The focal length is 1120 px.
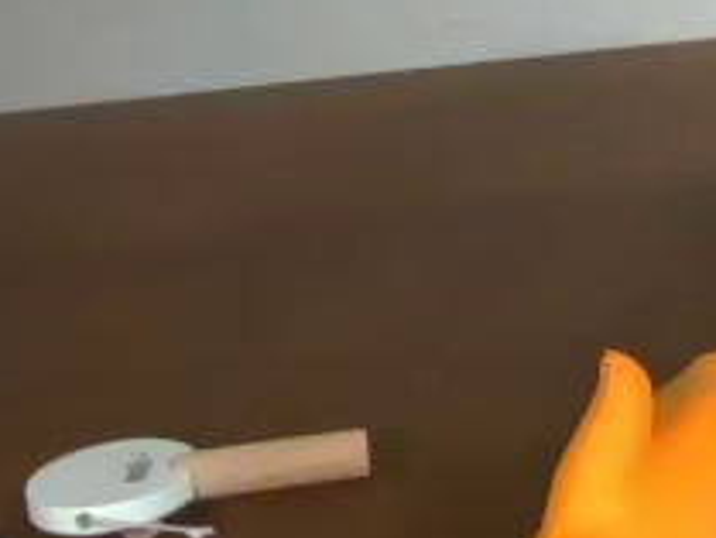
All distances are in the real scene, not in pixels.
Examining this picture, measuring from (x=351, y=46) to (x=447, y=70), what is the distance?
0.177 ft

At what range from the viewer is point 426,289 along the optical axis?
0.441m

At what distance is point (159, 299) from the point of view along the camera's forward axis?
473 millimetres

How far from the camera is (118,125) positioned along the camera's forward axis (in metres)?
0.629

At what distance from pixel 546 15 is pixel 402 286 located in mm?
222

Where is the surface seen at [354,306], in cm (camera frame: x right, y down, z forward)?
(0.0, 1.4, 44.2)

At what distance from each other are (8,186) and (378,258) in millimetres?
220

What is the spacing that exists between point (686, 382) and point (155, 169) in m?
0.356

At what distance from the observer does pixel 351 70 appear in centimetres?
62.7

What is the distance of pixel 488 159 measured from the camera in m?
0.521

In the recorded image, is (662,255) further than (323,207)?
No

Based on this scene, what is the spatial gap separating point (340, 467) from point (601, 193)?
0.188 m

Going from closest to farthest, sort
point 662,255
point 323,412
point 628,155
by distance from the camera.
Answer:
point 323,412 → point 662,255 → point 628,155

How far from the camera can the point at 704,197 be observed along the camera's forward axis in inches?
17.94

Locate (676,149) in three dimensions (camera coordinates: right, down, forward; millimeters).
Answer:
(146, -55, 494)

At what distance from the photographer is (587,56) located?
0.596 meters

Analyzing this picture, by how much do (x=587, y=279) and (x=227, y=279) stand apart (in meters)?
0.149

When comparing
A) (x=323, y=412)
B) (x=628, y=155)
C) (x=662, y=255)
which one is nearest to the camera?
(x=323, y=412)

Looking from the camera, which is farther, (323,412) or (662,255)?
(662,255)

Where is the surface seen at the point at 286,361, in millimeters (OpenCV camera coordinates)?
(-24, 33, 421)

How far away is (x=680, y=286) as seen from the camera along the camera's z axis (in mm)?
408

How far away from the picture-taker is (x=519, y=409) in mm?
371
